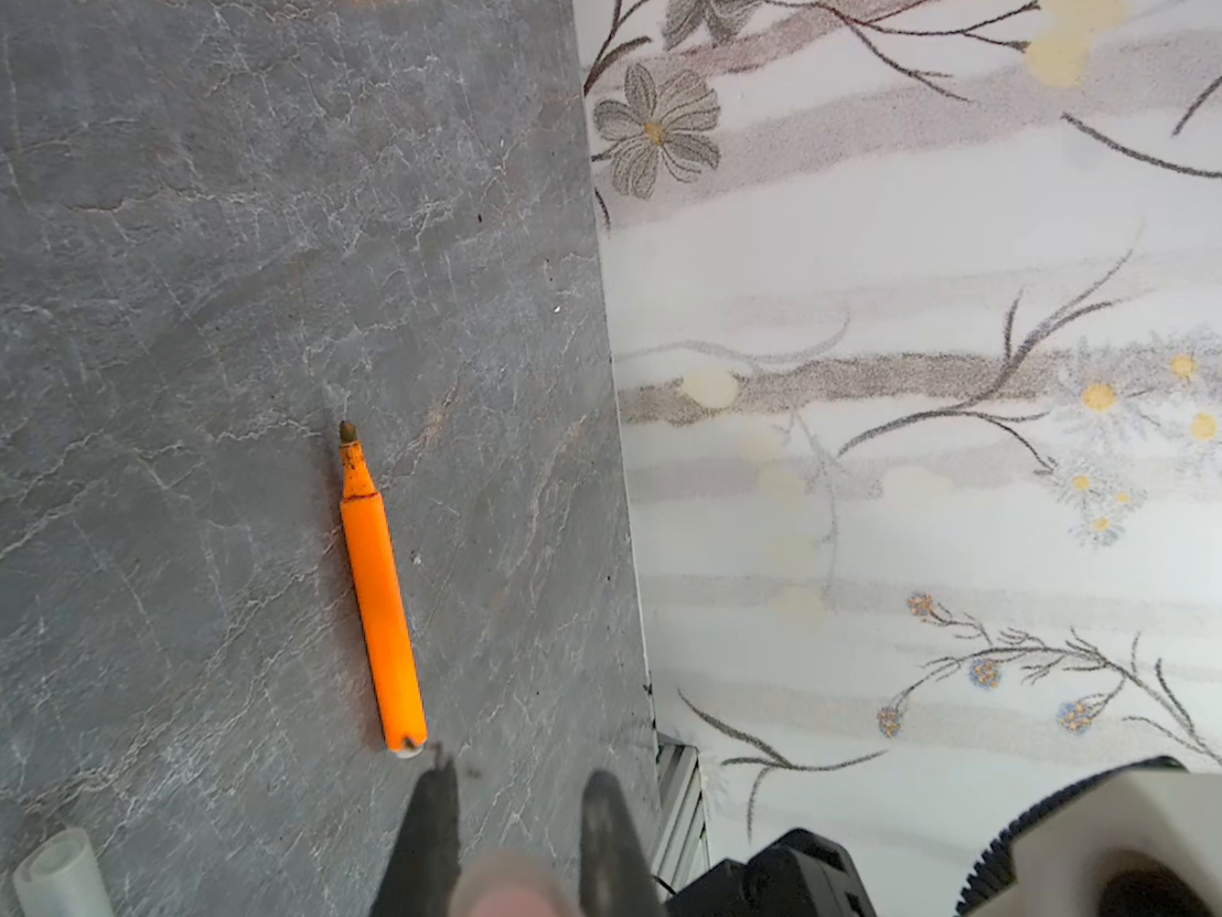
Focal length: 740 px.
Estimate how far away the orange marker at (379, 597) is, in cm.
26.1
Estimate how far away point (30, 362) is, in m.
0.175
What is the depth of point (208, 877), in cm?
21.0
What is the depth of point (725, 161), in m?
0.590
